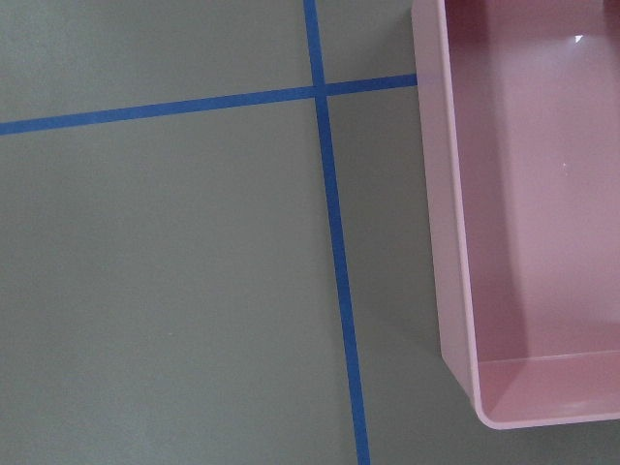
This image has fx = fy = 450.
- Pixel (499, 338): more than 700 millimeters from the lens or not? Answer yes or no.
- no
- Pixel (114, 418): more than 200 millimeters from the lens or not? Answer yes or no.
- yes
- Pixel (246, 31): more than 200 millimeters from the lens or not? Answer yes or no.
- yes
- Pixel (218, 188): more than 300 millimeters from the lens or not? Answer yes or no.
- yes
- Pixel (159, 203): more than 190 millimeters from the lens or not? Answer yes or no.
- yes
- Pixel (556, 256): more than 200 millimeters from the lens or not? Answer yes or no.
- yes
